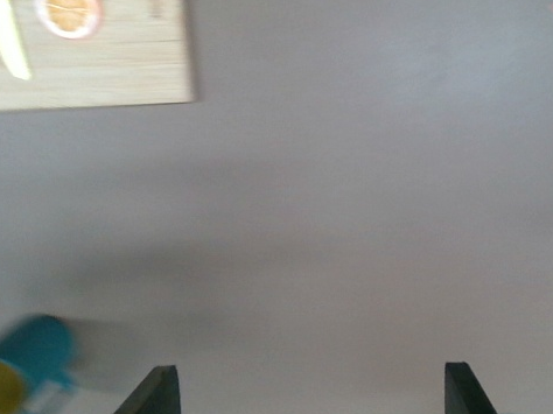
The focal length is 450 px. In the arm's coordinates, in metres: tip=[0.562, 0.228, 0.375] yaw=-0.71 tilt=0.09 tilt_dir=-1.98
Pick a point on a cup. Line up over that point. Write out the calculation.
Cup: at (18, 371)
Going straight down, the gripper lands at: (321, 193)
Error right in the picture: about -0.311 m
Error up in the picture: about -0.162 m
Picture right, in the arm's axes = (cos(yaw), sin(yaw)) = (cos(-0.71), sin(-0.71)) = (0.758, -0.652)
Picture up, in the arm's axes = (-sin(yaw), cos(yaw)) = (0.652, 0.758)
Move = error right * picture right + error up * picture up = -0.311 * (0.758, -0.652) + (-0.162) * (0.652, 0.758) = (-0.341, 0.080) m
Target = tip + move = (0.562, 0.228) + (-0.341, 0.080) = (0.221, 0.308) m
Length of the move = sqrt((-0.341)^2 + 0.080^2) = 0.350 m
Already lined up (within 0.02 m)? 0.350 >= 0.02, so no
